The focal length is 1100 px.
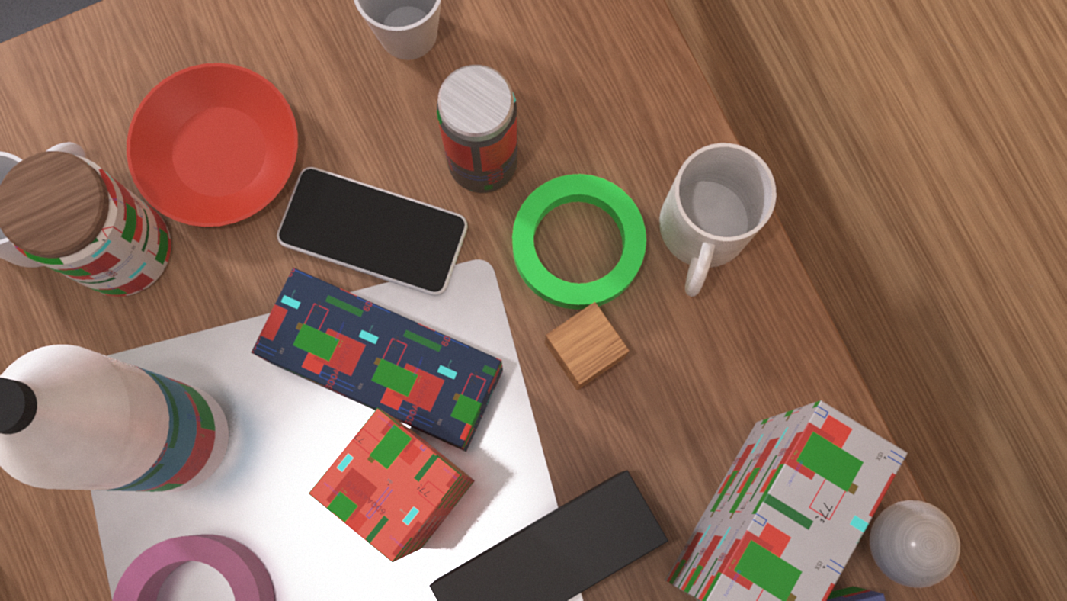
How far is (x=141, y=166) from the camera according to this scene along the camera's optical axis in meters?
0.924

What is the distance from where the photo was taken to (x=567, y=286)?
905 mm

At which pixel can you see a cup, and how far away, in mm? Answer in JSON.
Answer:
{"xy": [402, 15], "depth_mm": 968}

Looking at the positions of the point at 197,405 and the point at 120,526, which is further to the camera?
the point at 120,526

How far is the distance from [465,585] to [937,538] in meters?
0.356

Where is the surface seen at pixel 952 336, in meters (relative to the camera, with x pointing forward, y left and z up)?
(0.909, -0.345, -0.030)

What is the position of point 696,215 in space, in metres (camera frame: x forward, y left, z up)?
(0.938, -0.138, 0.072)

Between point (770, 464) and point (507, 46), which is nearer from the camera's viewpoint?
point (770, 464)

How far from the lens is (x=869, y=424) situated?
912 mm

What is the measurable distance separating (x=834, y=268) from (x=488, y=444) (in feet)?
1.362

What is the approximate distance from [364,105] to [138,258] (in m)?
0.232

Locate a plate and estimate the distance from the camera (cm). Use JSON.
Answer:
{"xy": [212, 144], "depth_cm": 94.5}

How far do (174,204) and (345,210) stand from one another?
0.142 metres

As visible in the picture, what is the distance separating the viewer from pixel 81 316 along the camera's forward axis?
3.021 ft

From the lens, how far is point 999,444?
2.996 ft

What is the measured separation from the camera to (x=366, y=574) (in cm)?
88.5

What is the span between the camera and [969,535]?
1066 mm

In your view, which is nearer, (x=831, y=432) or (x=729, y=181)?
(x=831, y=432)

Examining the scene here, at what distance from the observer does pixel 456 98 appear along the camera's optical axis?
2.635 ft
